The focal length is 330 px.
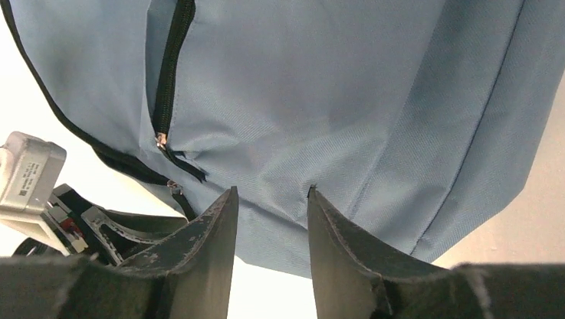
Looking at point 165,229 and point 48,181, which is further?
point 165,229

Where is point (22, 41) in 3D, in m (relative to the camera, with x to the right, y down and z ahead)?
(-0.235, -0.107, 0.290)

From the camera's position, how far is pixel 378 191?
7.56 inches

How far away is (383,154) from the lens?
0.186 meters

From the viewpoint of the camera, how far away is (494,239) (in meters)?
0.225

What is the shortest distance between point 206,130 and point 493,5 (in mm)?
191

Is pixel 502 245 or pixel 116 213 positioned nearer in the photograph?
pixel 502 245

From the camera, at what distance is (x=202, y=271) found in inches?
2.88

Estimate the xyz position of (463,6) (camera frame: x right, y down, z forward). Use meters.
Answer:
(0.089, -0.076, 0.163)

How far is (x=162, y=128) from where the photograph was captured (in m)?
0.255

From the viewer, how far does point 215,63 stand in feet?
0.801

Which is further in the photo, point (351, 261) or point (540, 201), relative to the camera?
point (540, 201)

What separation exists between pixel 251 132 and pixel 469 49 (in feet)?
0.459

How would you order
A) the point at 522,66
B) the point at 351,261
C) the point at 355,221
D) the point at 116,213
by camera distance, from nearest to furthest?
the point at 351,261
the point at 522,66
the point at 355,221
the point at 116,213

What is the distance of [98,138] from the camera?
309mm

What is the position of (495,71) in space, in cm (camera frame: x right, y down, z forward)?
(10.4, -4.3, 16.2)

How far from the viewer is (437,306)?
3.9 cm

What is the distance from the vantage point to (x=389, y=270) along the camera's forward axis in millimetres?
68

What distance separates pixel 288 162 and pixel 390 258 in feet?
0.487

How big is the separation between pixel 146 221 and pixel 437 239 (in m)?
0.221

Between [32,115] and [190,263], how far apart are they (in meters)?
0.532

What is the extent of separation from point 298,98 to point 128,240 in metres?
0.157

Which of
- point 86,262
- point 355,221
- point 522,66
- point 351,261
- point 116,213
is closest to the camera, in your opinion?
point 86,262
